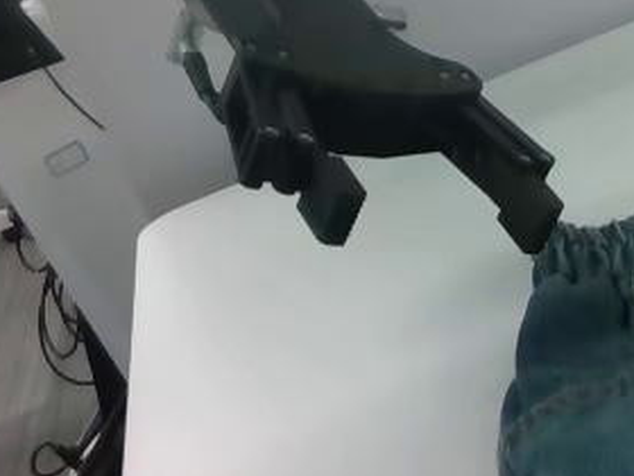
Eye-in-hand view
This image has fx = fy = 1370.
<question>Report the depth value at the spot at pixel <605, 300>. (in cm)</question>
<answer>50.5 centimeters</answer>
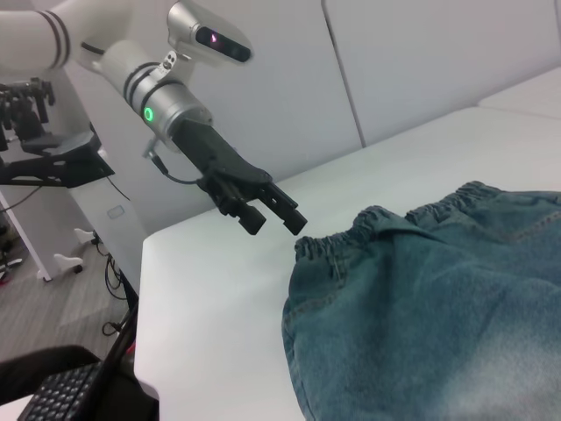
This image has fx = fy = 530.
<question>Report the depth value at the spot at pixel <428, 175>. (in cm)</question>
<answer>68.2 centimeters</answer>
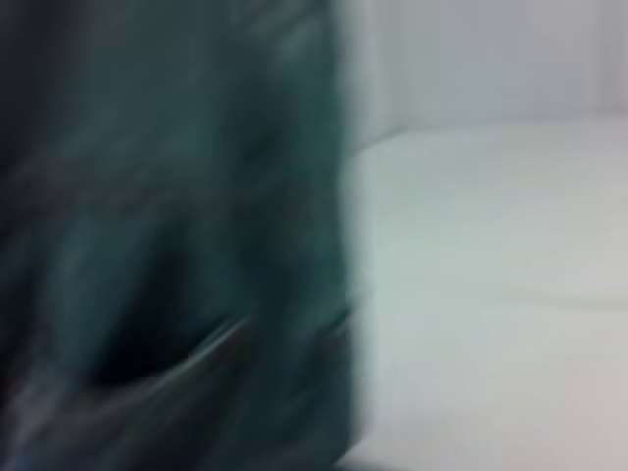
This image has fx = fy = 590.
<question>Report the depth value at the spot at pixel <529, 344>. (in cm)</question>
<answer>34.0 centimeters</answer>
